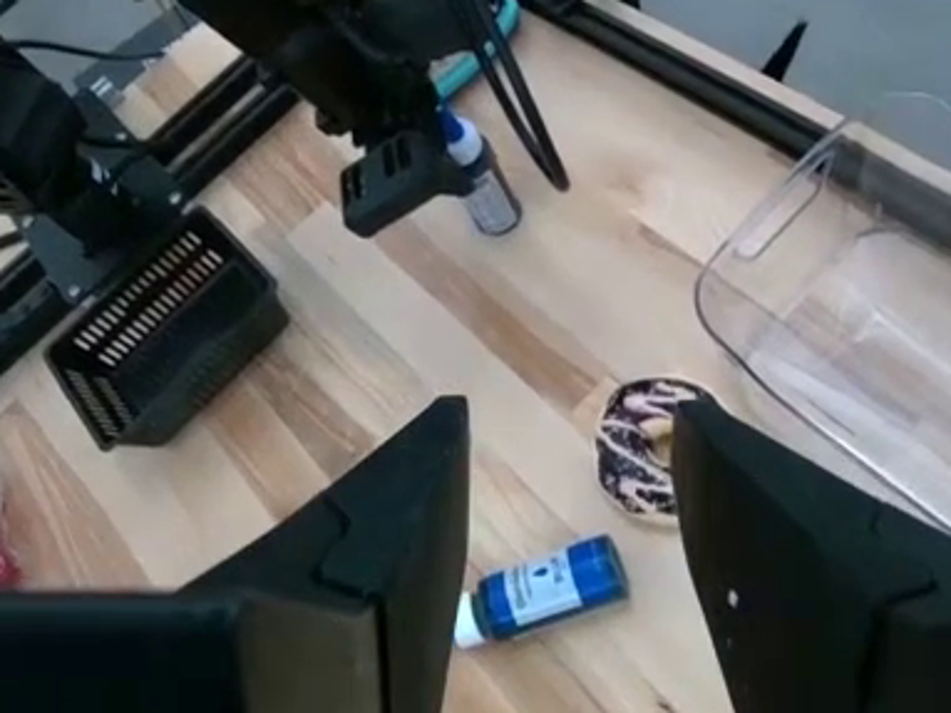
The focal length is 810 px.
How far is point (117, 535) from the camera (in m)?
0.550
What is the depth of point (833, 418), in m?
0.449
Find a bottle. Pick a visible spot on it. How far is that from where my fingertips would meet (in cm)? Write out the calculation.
Where the fingertips would meet: at (576, 432), depth ≈ 10.9 cm
Bottle: at (572, 580), depth ≈ 41.7 cm
Ahead = object depth - fingertip depth = 41.7 - 10.9 = 30.8 cm
Right of the fingertips ≈ 2.8 cm
Down from the fingertips ≈ 12.9 cm
Total distance = sqrt(ahead^2 + right^2 + down^2) = sqrt(30.8^2 + 2.8^2 + 12.9^2) = 33.5 cm
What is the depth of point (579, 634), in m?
0.436
